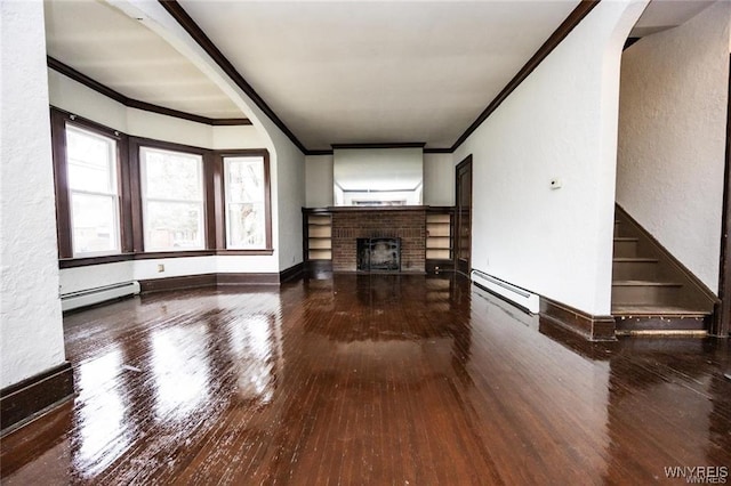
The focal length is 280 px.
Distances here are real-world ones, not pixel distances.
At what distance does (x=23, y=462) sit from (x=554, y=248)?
12.5ft

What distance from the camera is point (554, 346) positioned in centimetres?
232

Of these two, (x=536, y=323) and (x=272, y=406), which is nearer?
(x=272, y=406)

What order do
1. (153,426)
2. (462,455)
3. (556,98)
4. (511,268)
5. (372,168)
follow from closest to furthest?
(462,455) < (153,426) < (556,98) < (511,268) < (372,168)

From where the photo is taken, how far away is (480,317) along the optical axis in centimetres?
310

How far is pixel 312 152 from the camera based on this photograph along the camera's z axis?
271 inches

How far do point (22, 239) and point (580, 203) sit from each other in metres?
3.77

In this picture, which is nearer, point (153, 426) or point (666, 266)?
point (153, 426)

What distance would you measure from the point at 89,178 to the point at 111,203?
417mm

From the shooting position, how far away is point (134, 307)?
364 cm

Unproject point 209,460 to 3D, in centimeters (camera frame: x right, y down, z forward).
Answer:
(-65, 90, 117)

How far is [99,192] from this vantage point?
3889 mm

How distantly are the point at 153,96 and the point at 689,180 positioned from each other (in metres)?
6.49

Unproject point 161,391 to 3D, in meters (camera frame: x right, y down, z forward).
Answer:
(-1.23, 0.90, 1.71)

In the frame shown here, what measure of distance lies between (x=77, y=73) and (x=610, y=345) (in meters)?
6.34

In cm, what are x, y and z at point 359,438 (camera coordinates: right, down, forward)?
(-3, 89, 129)

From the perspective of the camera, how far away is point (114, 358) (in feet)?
7.10

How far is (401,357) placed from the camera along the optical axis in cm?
214

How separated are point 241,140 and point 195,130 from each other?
74 centimetres

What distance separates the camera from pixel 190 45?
265 centimetres

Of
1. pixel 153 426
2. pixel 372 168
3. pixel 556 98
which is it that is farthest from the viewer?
pixel 372 168

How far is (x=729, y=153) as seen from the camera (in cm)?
236

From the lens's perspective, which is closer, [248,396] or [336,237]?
[248,396]
